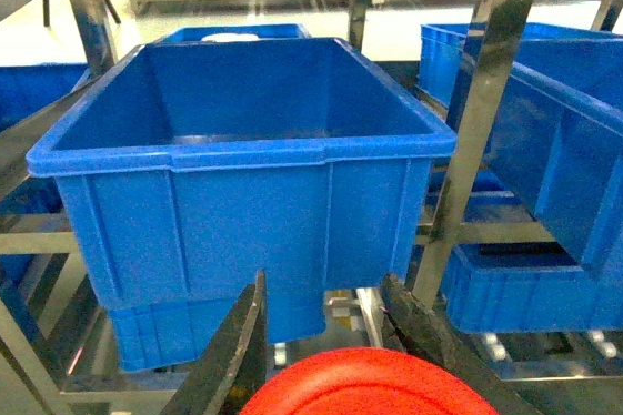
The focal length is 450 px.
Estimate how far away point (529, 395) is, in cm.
112.1
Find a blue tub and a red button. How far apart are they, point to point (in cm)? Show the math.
Blue tub: at (200, 180), depth ≈ 36.0 cm
Red button: at (351, 402), depth ≈ 6.1 cm
Gap in the image plane ≈ 8.9 cm
Depth gap = 36.0 − 6.1 = 29.9 cm
Distance = √(gap in the image plane² + depth gap²) = √(8.9² + 29.9²) = 31.2 cm
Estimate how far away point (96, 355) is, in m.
0.928
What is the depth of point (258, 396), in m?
0.080
